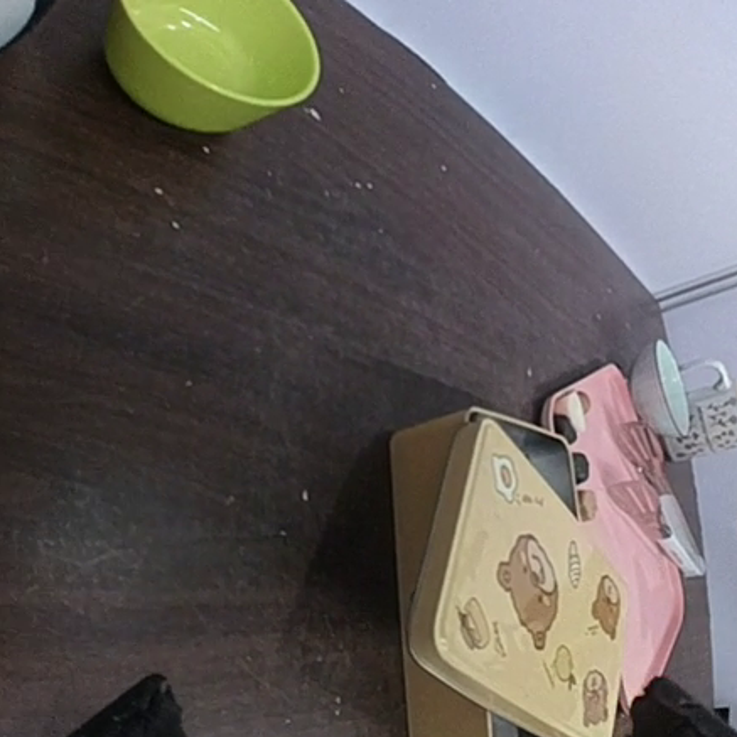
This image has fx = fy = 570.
If this photo were printed as a transparency, would the lid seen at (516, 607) appear on the right or left when viewed face-up?

right

Which of left or right would make the claim 'the lid isn't on the gripper's ___' the truth, judging by the camera view?

left

